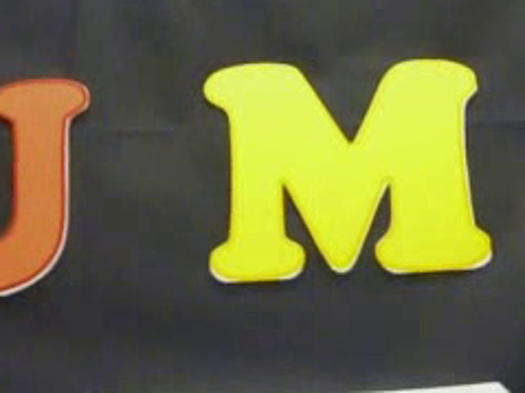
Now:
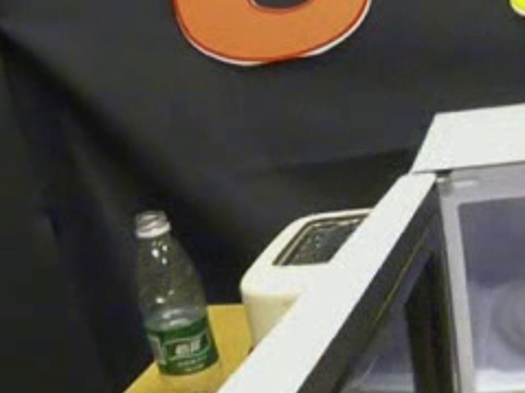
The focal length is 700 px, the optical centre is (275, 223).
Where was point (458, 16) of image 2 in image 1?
[153, 274]
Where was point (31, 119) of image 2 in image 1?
out of view
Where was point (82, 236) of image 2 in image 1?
out of view
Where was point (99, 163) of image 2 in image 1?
out of view
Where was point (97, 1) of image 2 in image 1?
out of view
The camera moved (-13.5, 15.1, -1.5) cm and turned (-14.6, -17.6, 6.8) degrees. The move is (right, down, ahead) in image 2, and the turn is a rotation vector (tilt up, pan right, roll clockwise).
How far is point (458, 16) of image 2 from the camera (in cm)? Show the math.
Same point in image 1: (153, 274)
Lens distortion: too large to triangulate
Estimated depth ≈ 84.7 cm
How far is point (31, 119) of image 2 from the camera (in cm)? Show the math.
Same point in image 1: out of view, so can't triangulate
Estimated depth ≈ 94.6 cm
